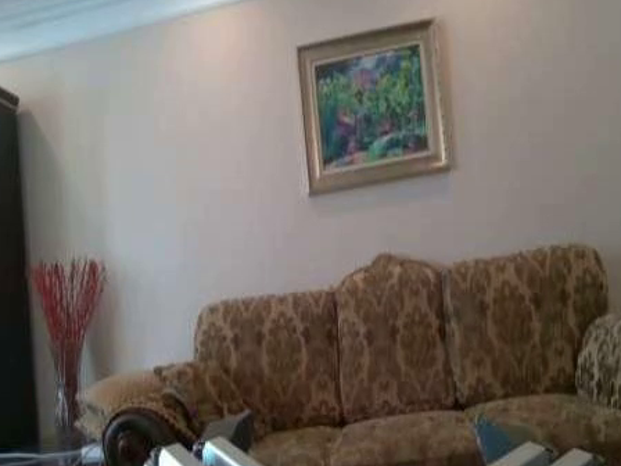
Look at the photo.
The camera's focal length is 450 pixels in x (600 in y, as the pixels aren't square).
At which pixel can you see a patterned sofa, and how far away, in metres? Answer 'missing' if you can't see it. (415, 355), 2.1 m
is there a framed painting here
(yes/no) yes
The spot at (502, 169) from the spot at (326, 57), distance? approximately 1.1 m
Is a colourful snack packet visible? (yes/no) no
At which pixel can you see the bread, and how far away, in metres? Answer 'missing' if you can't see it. missing
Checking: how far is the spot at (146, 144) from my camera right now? approximately 2.8 m
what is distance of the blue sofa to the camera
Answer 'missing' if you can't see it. missing
